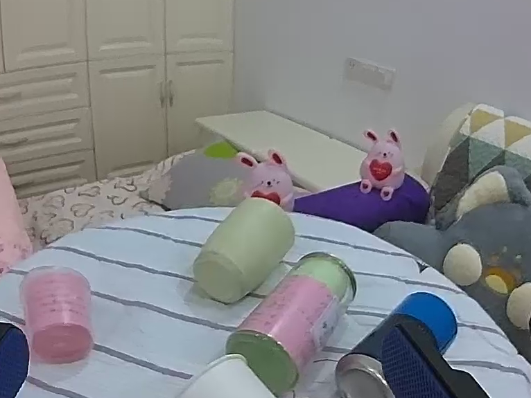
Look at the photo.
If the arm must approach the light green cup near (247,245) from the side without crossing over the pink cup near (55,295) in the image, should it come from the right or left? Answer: right
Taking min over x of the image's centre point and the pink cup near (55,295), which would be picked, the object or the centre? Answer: the object
